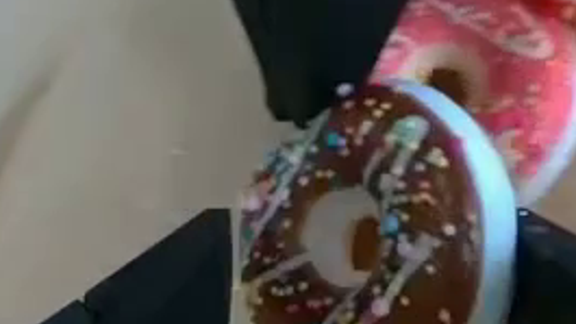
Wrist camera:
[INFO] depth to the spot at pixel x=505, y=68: 0.123 m.
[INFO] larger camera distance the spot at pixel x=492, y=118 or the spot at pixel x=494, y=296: The spot at pixel x=492, y=118.
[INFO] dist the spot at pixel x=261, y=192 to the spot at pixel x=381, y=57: 0.032 m.
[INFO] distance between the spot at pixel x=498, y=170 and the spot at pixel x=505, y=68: 0.029 m.
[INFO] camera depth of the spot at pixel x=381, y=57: 0.124 m.
